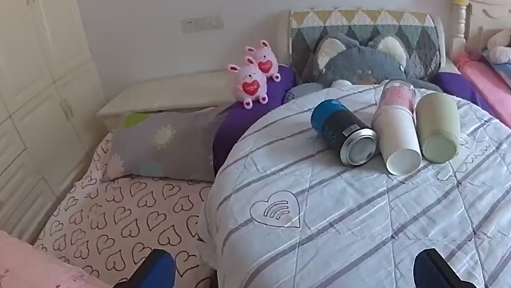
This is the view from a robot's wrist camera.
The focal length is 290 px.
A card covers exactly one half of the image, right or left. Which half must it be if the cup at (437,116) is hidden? right
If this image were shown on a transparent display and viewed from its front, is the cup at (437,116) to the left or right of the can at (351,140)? right
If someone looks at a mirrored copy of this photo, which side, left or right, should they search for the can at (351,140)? left
